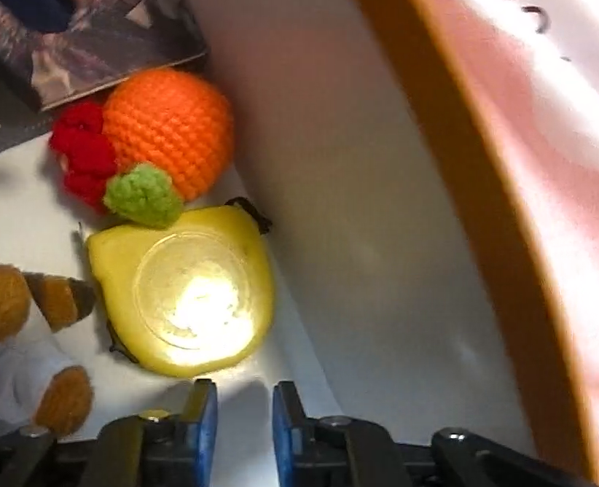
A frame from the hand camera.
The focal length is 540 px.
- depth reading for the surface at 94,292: 186 mm
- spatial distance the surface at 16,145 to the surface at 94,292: 65 mm
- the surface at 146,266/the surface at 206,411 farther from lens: The surface at 146,266
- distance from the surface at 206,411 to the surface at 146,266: 84 mm
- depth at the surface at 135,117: 171 mm
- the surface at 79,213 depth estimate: 193 mm
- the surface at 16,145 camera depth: 185 mm
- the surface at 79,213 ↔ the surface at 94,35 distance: 68 mm
